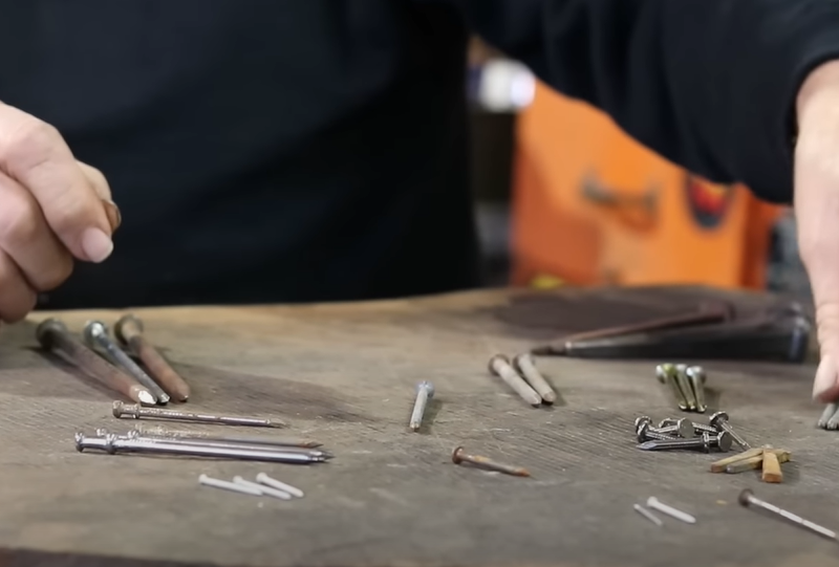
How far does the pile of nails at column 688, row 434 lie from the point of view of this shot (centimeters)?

66.0

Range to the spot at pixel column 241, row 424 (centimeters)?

66.3

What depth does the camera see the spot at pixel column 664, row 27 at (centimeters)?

90.6

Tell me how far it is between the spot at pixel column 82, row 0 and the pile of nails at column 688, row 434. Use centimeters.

49.2

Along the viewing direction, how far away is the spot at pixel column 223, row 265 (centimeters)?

98.1

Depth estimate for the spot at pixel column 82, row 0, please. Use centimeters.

94.0

